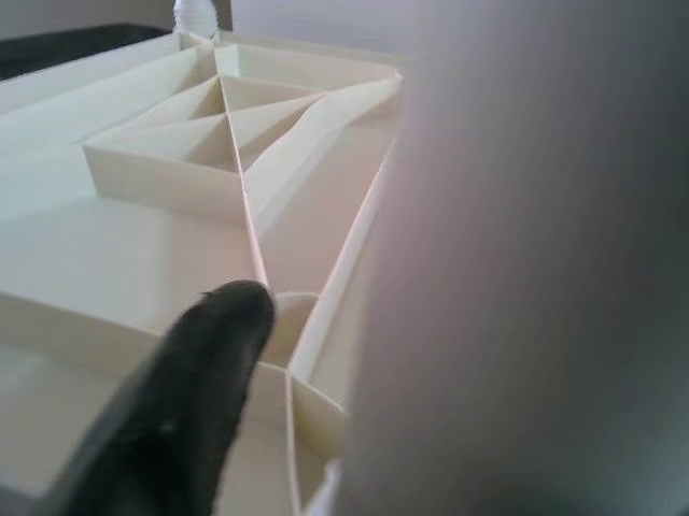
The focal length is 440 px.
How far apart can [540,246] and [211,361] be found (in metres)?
0.07

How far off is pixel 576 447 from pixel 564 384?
0.01 metres

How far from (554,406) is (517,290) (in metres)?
0.02

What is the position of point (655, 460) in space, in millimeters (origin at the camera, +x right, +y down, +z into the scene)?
(51, 34, 72)

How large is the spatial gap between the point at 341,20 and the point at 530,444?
1.485 ft

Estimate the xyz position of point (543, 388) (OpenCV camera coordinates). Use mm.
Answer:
(35, 24, 77)

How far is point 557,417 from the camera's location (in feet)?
0.25

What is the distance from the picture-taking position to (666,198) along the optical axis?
0.08m

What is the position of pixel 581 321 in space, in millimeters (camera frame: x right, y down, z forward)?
(41, 12, 75)

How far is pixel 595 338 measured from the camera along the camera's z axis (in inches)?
2.90

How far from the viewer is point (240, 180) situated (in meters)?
0.18

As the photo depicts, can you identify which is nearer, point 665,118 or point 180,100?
point 665,118

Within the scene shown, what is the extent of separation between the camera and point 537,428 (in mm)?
77

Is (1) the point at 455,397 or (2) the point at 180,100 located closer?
(1) the point at 455,397

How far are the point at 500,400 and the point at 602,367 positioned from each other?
1.9 cm

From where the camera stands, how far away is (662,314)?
73 millimetres

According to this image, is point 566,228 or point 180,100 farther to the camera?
point 180,100

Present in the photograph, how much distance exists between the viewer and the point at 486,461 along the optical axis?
8.1 centimetres

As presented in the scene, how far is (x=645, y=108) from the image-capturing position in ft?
0.30

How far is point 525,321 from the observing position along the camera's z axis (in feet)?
0.27
